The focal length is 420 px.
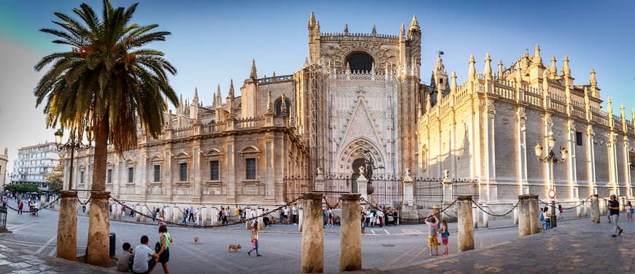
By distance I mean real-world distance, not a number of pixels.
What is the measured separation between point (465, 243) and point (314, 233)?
4.87 m

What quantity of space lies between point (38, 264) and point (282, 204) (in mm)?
14738

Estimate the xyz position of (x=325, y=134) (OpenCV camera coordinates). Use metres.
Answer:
(0.72, -0.19, 35.94)

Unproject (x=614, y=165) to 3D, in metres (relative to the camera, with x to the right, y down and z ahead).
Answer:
(22.79, 2.19, 32.16)

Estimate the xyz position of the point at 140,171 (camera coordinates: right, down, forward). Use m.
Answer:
(-12.44, 2.41, 29.42)

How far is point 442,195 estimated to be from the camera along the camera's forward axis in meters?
23.1

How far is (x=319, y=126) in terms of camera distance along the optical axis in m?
35.8

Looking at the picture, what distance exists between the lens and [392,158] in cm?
3631

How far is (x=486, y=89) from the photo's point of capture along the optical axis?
24547 mm

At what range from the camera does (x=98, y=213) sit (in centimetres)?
971

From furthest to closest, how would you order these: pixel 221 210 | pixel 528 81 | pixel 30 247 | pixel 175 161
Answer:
pixel 528 81 > pixel 175 161 > pixel 221 210 > pixel 30 247

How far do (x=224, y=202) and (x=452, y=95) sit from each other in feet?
54.9

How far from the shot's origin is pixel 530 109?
26.7 m

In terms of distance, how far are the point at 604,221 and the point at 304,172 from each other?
21.1 metres

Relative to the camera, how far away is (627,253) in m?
9.49

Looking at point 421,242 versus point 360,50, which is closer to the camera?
point 421,242

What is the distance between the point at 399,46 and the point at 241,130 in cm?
2086

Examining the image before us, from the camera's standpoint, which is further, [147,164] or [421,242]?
[147,164]

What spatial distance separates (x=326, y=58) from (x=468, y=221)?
28.9 metres

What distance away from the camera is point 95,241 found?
968cm

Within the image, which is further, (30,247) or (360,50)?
(360,50)

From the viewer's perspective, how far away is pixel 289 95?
123 ft

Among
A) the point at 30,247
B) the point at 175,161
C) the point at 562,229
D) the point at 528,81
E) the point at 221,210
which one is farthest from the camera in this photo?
the point at 528,81
